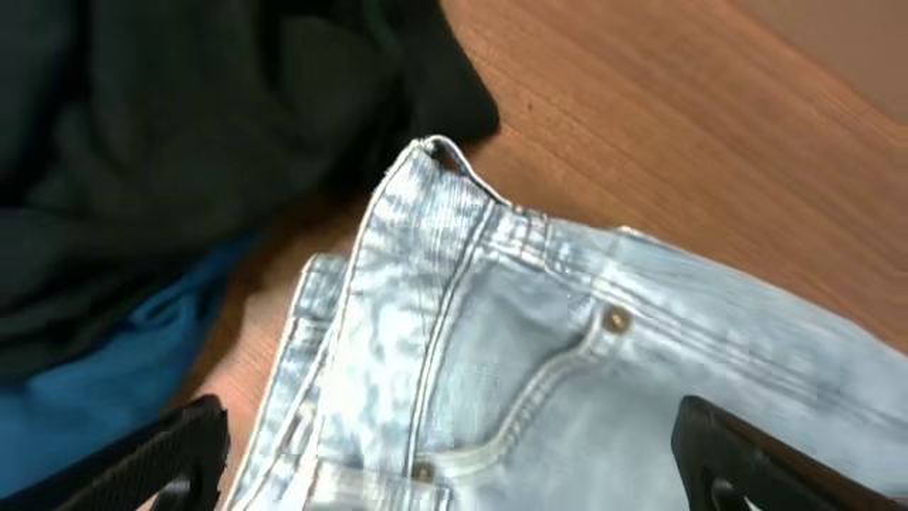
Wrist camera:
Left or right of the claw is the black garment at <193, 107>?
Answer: Left.
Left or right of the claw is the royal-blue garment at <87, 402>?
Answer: Left.
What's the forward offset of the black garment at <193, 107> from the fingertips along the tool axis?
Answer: 10.4 cm.
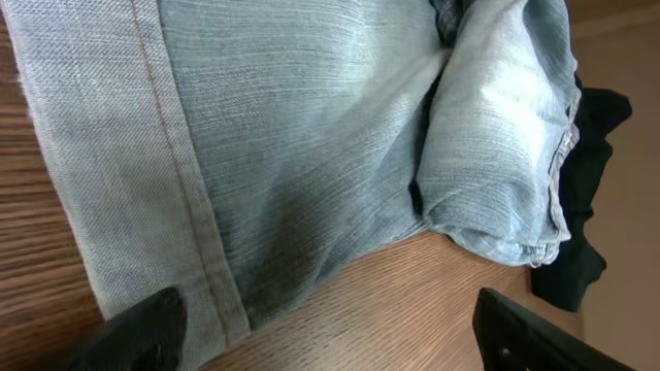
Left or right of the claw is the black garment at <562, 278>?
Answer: Right.
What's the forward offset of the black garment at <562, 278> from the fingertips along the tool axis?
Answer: 22.1 cm.
